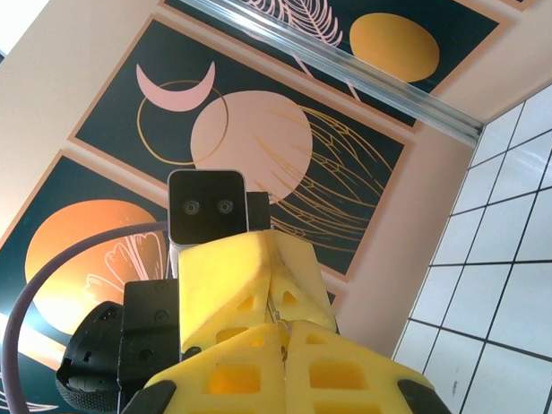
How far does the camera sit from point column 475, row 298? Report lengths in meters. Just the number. 0.459
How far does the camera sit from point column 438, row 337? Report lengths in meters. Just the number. 0.494
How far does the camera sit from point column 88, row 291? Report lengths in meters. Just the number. 0.658
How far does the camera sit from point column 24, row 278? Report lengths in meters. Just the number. 0.660
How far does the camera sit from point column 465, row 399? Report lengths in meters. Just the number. 0.388
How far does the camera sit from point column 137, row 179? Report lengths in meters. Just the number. 0.703
